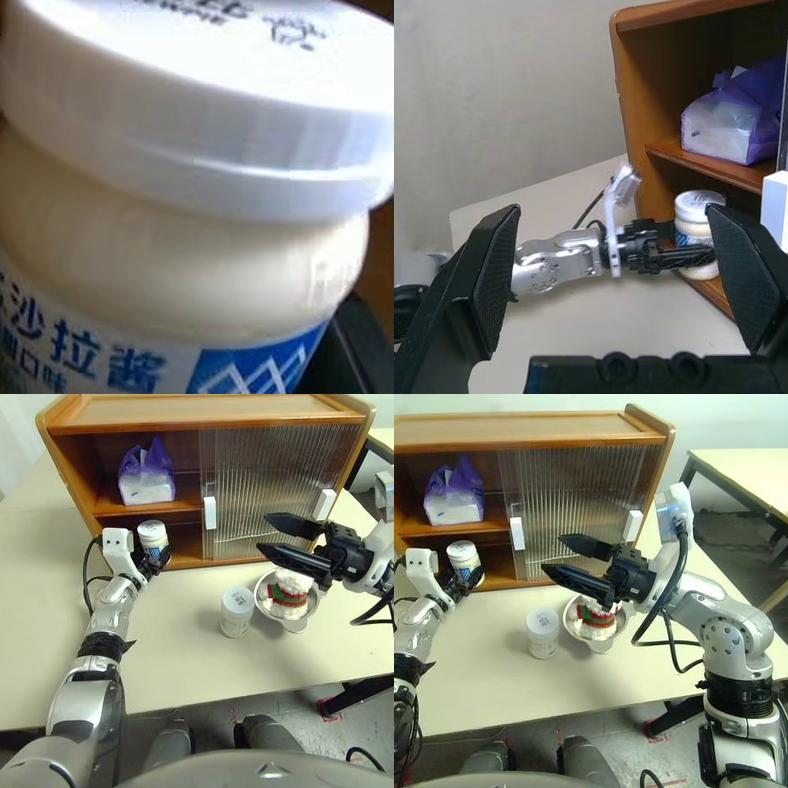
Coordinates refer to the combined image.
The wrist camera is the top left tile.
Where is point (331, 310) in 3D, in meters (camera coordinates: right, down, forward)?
(0.015, 0.013, 0.073)

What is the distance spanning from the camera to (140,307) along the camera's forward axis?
0.063 metres

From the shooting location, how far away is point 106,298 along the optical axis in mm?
63

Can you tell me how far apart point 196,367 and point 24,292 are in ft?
0.071

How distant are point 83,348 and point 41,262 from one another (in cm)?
1.1

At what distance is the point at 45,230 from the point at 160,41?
0.92 inches

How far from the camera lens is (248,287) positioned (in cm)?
6.4

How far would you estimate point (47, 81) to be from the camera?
5.7cm

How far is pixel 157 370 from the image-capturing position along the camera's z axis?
6.7cm

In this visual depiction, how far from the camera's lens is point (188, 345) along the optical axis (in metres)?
0.065

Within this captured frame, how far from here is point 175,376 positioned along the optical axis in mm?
68

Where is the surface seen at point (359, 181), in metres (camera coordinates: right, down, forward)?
(0.016, -0.002, 0.062)

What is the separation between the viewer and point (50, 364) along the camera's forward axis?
0.070 meters

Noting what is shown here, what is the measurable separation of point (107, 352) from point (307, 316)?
2.3 centimetres
